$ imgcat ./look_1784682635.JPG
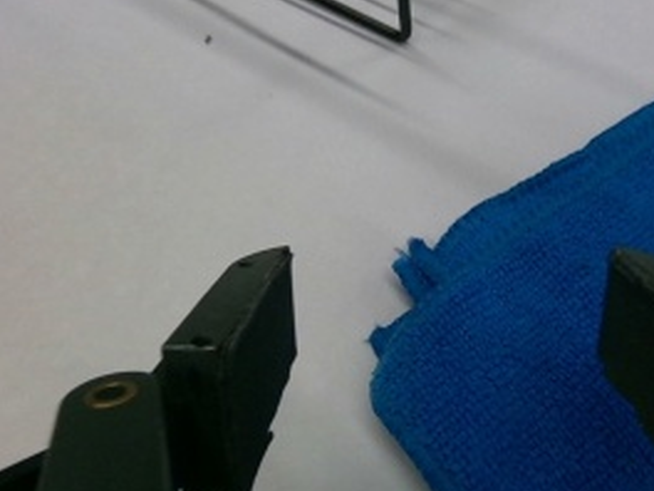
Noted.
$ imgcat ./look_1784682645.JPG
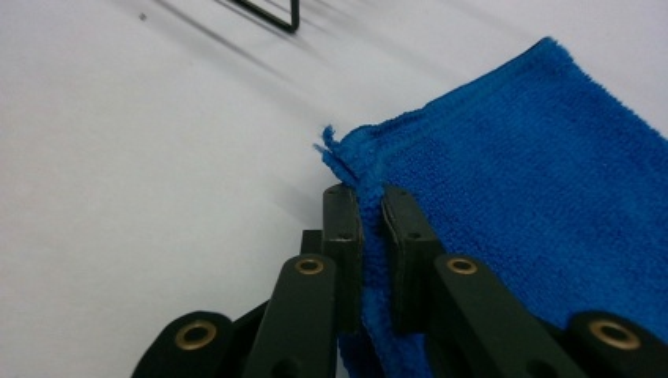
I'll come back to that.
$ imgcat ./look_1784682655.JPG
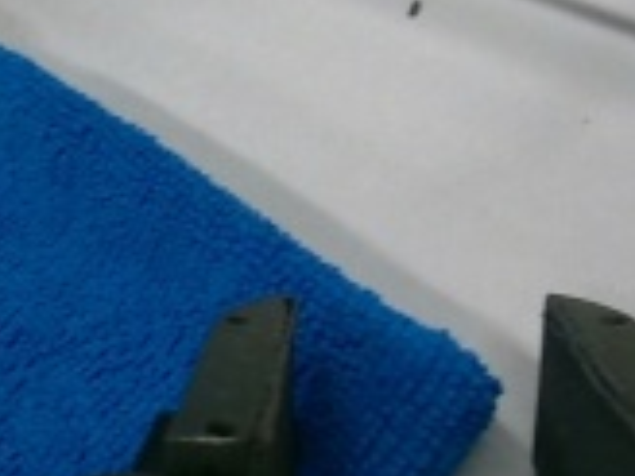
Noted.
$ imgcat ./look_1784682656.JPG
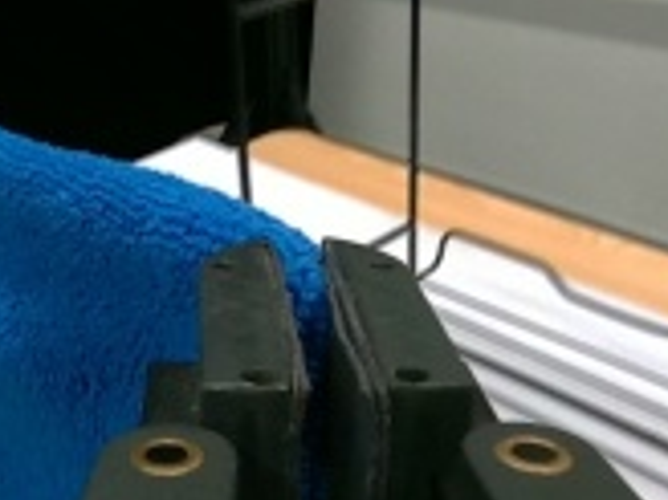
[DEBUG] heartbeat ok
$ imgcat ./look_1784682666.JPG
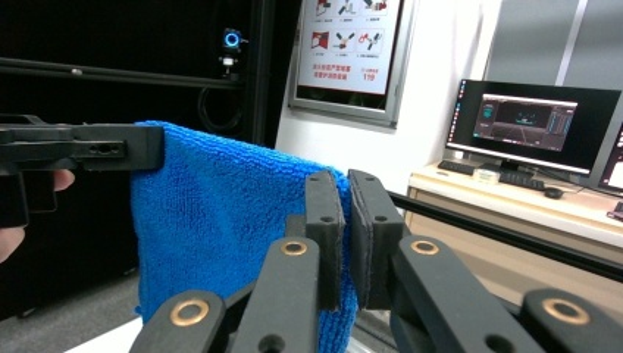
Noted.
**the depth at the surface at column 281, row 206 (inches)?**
5.1 in

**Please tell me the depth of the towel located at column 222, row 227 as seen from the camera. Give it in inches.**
6.6 in

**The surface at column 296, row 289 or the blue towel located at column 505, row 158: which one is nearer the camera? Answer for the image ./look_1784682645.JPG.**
the surface at column 296, row 289

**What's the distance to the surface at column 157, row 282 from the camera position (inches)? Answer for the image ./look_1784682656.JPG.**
5.0 in

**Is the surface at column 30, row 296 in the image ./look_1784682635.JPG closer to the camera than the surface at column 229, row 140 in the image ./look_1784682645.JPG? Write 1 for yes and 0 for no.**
0

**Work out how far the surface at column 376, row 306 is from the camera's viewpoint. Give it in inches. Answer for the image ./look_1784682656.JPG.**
3.7 in

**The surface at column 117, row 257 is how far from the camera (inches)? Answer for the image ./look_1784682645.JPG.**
4.5 in

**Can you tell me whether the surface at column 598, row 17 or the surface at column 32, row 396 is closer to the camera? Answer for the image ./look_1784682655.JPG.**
the surface at column 32, row 396

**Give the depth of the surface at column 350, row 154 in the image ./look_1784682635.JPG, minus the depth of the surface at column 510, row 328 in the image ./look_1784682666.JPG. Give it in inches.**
5.1 in

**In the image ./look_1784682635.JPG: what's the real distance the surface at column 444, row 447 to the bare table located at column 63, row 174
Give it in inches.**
6.0 in

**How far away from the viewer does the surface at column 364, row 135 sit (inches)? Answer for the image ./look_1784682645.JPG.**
4.8 in

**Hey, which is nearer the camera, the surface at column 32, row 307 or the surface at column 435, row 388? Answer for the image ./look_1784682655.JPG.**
the surface at column 435, row 388

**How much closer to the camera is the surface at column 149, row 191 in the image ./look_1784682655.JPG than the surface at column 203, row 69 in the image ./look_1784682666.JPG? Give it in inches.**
50.9 in

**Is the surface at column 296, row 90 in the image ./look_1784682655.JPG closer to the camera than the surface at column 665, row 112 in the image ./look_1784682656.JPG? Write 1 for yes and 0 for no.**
1

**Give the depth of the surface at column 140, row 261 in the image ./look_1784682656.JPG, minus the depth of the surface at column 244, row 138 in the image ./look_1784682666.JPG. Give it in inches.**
-56.4 in

